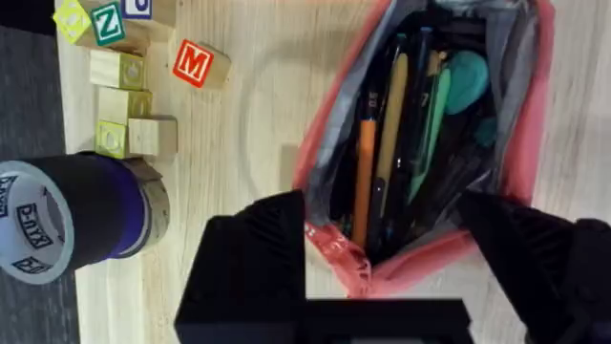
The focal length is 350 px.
Give the depth of the spot at pixel column 172, row 104 relative to the camera.
0.318 m
Depth difference? the spot at pixel column 87, row 45 vs. the spot at pixel column 439, row 28.
0.081 m
Report the depth value at the spot at pixel column 172, row 82.
0.314 m
Need to know the nearer one: the spot at pixel column 531, row 112 or the spot at pixel column 26, row 204.
the spot at pixel column 531, row 112
What's the as-the-crow-flies distance from the spot at pixel column 531, row 112 to the spot at pixel column 15, row 134?
1.906 m
